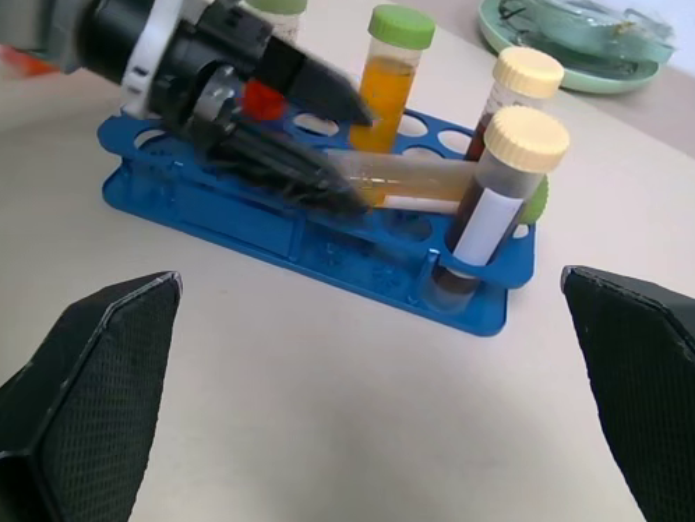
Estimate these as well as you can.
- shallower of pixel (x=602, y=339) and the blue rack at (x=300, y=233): pixel (x=602, y=339)
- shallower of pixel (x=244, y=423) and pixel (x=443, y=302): pixel (x=244, y=423)
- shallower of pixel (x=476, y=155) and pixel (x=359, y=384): pixel (x=359, y=384)
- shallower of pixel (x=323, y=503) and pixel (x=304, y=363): pixel (x=323, y=503)
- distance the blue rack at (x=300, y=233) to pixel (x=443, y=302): 8 centimetres
